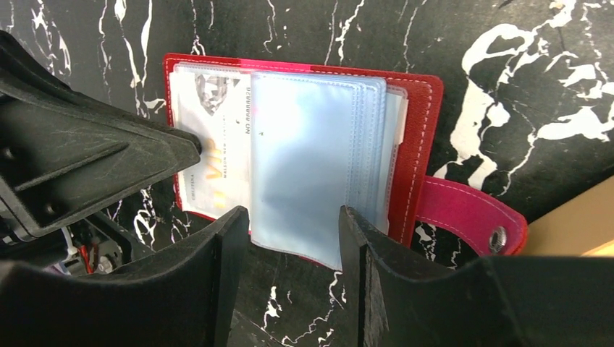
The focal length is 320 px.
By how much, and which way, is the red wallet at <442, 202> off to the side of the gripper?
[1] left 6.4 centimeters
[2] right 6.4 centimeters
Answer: 2
